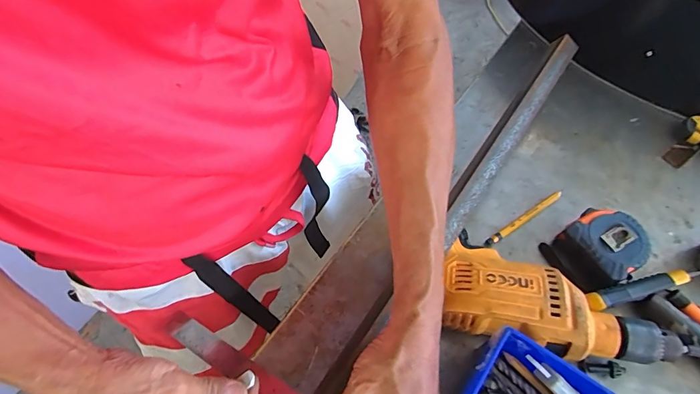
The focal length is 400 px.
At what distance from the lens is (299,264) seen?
0.64m

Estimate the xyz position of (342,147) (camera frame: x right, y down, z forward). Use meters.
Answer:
(-0.009, -0.061, 0.501)

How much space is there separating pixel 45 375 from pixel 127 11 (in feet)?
0.80

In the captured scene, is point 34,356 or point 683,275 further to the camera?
point 683,275

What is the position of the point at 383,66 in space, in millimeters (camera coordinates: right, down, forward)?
(27, -107, 328)

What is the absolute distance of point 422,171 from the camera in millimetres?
322

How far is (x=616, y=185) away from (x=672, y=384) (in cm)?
23.6

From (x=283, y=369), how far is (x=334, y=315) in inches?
3.04

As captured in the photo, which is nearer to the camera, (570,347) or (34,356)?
(34,356)

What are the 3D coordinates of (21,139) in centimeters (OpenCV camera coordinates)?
(-15.9, -2.8, 19.4)

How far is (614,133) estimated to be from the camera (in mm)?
577

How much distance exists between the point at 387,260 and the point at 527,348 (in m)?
0.18

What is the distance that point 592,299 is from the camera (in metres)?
0.41

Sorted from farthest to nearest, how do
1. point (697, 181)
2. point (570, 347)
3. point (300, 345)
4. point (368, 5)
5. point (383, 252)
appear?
point (697, 181) > point (383, 252) > point (300, 345) > point (570, 347) > point (368, 5)

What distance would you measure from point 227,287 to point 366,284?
0.16 m

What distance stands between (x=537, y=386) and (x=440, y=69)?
284mm

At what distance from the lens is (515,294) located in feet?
1.30

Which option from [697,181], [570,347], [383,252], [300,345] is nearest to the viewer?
[570,347]

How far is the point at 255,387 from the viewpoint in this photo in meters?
0.34

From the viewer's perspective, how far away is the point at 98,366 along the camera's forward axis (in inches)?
11.37

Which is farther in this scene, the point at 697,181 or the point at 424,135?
the point at 697,181

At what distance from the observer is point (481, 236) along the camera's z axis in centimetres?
50.0

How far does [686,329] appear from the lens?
414mm
